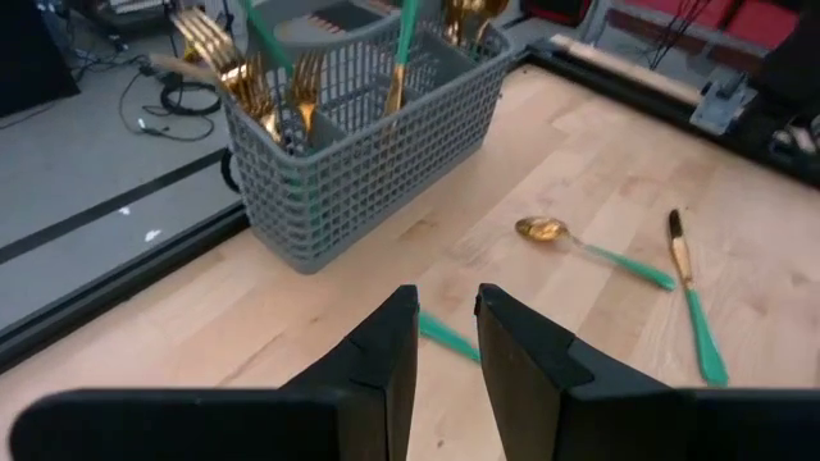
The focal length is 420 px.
I'm aiming for the basket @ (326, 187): left or right from here? Reply in plain English.
Answer:
My answer: left.
Along the approach direction, how far is the basket past the fingertips? Reply in plain English.
Answer:
About 217 mm along the axis.
If the gripper were to line up with the teal handle @ (713, 369), would it shift left or right? Reply in plain English.
Answer:
Confirmed: right.
how far to the spoon @ (542, 229) from the fingertips
Reply in plain English.
Answer:
The spoon @ (542, 229) is 355 mm away.
How far past the fingertips, in the pointing direction, is the teal handle @ (713, 369)? Reply in plain English.
Answer:
That'd be 196 mm.
